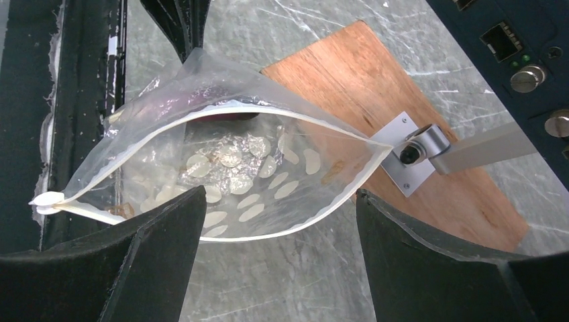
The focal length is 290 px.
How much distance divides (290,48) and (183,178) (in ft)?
0.847

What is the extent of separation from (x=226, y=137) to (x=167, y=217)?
0.886 ft

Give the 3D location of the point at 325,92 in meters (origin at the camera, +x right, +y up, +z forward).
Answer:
(0.052, 0.099, 0.431)

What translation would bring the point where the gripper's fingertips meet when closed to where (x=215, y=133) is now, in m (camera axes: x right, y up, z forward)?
(-0.088, 0.051, 0.219)

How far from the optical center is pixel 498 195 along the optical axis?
1.526 feet

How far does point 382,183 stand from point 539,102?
0.290 m

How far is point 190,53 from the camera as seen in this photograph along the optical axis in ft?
0.861

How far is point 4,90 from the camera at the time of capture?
32.6 cm

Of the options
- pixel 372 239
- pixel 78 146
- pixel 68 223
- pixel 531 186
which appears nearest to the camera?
pixel 372 239

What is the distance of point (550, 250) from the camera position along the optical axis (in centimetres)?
47.2

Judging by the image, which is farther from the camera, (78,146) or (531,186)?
(531,186)

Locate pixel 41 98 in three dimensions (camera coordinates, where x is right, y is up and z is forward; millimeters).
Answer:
(-287, 70, 333)

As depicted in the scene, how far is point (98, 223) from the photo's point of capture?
0.316 metres

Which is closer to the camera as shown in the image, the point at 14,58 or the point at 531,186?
the point at 14,58

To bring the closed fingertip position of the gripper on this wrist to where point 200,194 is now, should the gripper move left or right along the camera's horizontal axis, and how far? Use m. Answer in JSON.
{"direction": "left", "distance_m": 0.039}

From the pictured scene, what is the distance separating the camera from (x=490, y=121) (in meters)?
0.526

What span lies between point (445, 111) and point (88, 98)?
53.7cm

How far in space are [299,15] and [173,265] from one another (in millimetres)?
466

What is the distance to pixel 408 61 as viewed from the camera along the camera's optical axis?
0.514 metres

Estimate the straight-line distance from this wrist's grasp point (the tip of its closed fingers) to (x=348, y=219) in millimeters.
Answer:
270

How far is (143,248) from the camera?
0.287 feet

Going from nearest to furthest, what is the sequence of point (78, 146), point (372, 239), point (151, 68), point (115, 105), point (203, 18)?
1. point (372, 239)
2. point (203, 18)
3. point (78, 146)
4. point (115, 105)
5. point (151, 68)

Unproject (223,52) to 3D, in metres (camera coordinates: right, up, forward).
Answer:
(-0.096, 0.155, 0.420)

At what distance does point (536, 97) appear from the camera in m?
0.129

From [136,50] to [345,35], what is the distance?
12.40 inches

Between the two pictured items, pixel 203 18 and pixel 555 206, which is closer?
pixel 203 18

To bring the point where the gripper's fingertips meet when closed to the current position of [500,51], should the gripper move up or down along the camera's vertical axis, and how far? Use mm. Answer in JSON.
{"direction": "up", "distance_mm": 67}
